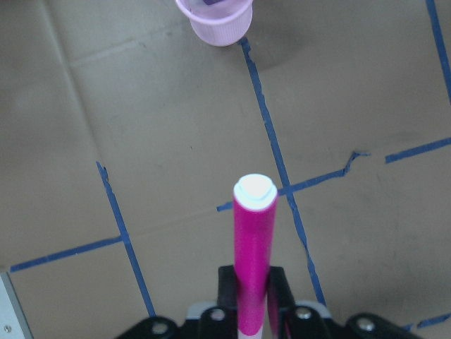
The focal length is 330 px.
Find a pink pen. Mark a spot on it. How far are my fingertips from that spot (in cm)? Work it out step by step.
Where the fingertips would meet: pixel (251, 290), depth ≈ 16.0 cm
Pink pen: pixel (254, 191), depth ≈ 10.8 cm
Forward = object depth - fingertip depth = 10.8 - 16.0 = -5.2 cm
Right of the fingertips ≈ -0.2 cm
Down from the fingertips ≈ -5.2 cm
Total distance = √(forward² + right² + down²) = √((-5.2)² + (-0.2)² + (-5.2)²) = 7.4 cm
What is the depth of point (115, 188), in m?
0.456
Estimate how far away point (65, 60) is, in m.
0.440
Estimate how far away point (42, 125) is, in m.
0.451
